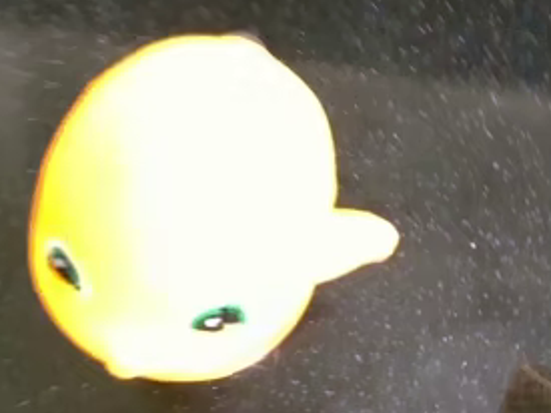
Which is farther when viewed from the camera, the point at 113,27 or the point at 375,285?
the point at 113,27

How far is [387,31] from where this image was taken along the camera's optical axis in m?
0.28

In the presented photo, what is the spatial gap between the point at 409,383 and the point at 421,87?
0.385ft

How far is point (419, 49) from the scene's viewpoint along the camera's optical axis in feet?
0.93

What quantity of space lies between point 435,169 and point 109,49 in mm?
141

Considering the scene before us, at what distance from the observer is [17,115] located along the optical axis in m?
0.26

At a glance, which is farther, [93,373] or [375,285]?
[375,285]

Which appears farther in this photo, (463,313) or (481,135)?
(481,135)

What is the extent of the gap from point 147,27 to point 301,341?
14.6 centimetres

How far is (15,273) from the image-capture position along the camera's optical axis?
234mm

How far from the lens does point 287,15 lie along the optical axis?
0.28 m

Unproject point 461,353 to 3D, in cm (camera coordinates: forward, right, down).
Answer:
(23.9, 6.2, 5.1)

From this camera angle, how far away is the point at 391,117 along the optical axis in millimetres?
270

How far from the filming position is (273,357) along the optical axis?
0.23 m

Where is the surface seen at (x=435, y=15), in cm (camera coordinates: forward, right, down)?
(29.0, 6.5, -8.1)

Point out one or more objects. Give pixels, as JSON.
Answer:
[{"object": "toy", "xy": [185, 233]}]

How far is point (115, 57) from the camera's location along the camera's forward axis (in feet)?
0.88

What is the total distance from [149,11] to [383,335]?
0.17 m
